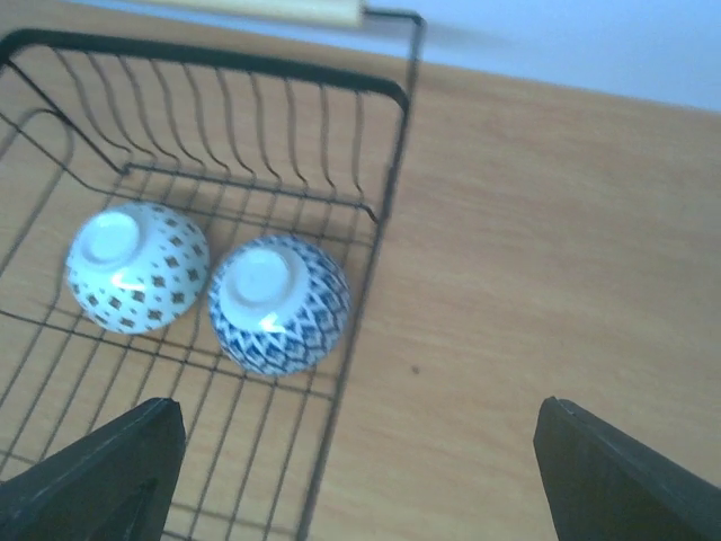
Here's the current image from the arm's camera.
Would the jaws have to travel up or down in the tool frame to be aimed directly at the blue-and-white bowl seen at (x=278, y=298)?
Move the gripper down.
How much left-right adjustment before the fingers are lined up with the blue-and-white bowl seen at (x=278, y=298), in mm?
Should be 58mm left.
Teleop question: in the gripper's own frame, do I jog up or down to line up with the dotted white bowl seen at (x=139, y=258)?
Move down.
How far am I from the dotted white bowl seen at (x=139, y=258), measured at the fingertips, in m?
About 0.296m.
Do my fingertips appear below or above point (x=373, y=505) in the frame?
The fingertips appear above point (x=373, y=505) in the frame.
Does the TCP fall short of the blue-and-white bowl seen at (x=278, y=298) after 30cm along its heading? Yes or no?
No
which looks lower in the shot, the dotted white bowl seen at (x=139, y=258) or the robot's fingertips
In the shot, the robot's fingertips appear lower than the dotted white bowl seen at (x=139, y=258).
